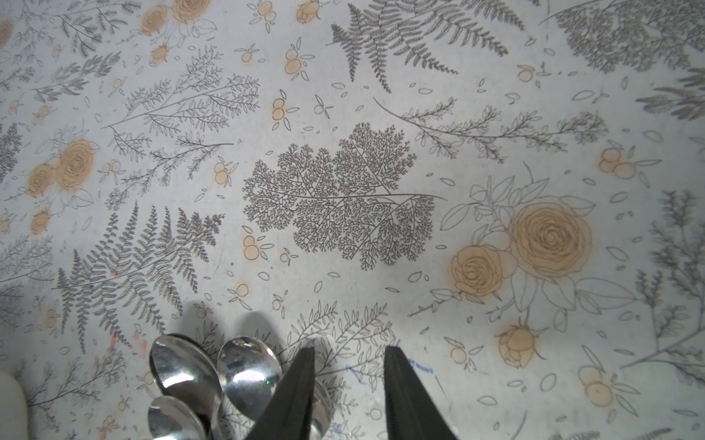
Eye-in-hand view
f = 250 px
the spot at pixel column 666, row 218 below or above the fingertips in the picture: above
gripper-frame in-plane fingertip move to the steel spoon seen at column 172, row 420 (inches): 4.2 left, 3.1 down
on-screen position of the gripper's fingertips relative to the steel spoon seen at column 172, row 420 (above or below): above
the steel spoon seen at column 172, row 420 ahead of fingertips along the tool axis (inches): 0.7
